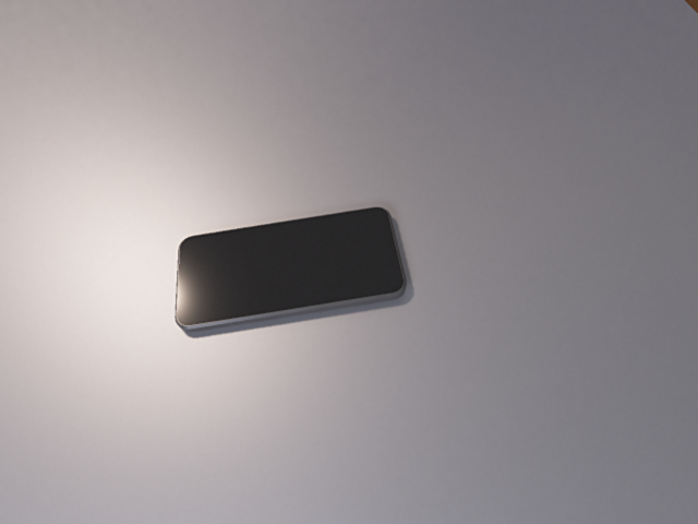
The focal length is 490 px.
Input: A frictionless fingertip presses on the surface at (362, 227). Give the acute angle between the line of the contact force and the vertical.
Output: 0 degrees.
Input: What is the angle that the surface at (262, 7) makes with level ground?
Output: 0 degrees.
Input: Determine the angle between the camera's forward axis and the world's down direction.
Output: 31 degrees.
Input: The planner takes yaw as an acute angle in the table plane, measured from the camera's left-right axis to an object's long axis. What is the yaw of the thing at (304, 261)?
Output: 8 degrees.
